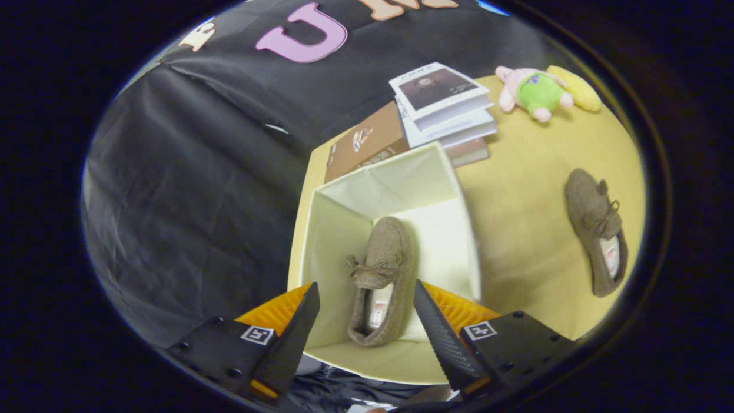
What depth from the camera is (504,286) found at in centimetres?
20.5

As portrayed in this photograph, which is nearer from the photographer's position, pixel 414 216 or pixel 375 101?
pixel 414 216

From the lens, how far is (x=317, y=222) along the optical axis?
27.9 cm

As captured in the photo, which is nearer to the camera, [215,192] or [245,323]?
[245,323]

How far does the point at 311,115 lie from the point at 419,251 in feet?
2.705

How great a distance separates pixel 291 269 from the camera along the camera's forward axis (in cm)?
57.3

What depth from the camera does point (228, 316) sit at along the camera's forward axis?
0.474 m

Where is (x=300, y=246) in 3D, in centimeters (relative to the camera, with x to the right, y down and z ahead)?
(-21.8, 15.0, 59.3)

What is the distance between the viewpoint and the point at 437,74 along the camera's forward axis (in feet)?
1.130

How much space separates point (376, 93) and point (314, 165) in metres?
0.452

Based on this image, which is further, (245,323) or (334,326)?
(334,326)

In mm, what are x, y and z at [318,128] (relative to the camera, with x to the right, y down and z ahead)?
(-237, -442, 860)

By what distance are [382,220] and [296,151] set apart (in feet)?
2.576

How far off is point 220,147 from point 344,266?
0.776m

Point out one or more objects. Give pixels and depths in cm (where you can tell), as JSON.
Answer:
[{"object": "storage box", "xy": [340, 228], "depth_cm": 31.5}, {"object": "plush toy", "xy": [534, 93]}]

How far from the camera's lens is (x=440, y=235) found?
0.296 m

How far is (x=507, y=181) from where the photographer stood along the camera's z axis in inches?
10.58

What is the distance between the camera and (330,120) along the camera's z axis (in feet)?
2.707
